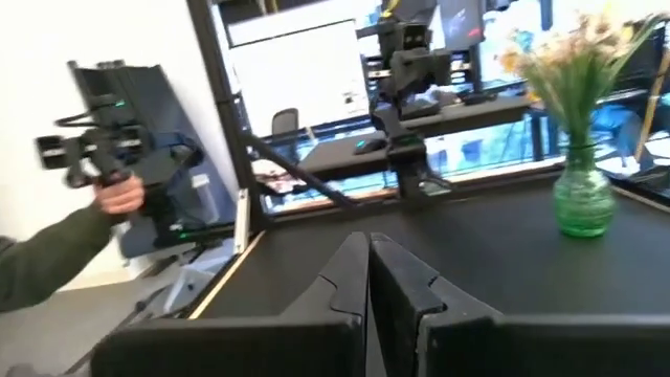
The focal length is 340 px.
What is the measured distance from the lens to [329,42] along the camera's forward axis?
10.247 feet

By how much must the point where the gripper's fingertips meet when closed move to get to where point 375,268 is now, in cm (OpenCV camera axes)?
(-0.2, 0.2, -2.2)

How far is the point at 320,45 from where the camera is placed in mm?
3135

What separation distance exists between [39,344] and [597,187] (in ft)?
9.976

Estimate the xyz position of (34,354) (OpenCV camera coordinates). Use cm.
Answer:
(-189.5, 102.3, 207.1)

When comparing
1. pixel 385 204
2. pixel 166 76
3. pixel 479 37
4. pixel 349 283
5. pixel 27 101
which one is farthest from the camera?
pixel 166 76

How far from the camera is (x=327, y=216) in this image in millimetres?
764

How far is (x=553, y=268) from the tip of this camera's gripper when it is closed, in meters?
0.411

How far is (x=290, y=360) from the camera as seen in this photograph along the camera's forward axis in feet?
0.117

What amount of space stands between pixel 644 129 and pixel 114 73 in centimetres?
407.0

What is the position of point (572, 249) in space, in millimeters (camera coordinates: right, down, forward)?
(309, 84, 454)

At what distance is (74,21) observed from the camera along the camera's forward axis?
2667 mm

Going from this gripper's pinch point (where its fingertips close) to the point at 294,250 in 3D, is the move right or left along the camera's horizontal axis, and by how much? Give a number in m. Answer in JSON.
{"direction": "left", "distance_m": 0.101}

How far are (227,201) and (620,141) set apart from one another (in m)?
3.530

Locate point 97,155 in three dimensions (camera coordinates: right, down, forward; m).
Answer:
(-0.409, -0.054, 0.562)

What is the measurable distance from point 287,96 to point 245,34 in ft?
2.199

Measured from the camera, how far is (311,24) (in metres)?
3.083

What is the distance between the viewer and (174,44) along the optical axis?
308.3 centimetres

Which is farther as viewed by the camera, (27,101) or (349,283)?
(27,101)

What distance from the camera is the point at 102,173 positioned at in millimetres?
563

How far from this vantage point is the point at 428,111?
104.7 cm

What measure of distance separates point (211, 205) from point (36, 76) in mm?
1783

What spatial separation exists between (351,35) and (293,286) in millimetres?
3012

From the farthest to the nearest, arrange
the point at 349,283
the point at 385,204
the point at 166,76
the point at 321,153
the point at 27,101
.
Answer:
the point at 166,76
the point at 27,101
the point at 321,153
the point at 385,204
the point at 349,283

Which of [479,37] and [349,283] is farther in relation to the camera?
[479,37]

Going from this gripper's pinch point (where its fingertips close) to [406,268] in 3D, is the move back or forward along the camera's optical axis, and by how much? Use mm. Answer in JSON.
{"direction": "back", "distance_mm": 31}
